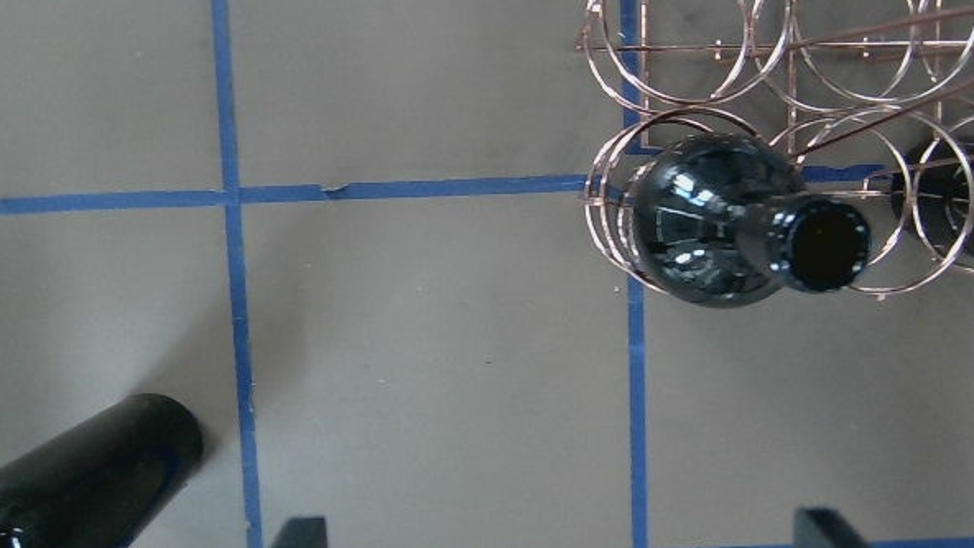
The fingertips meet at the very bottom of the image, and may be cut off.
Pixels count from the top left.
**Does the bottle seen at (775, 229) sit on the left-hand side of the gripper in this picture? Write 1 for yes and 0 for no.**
0

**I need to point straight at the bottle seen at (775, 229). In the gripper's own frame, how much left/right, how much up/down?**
right: 2.6 in and up: 2.3 in

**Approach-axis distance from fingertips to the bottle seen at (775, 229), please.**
2.4 in

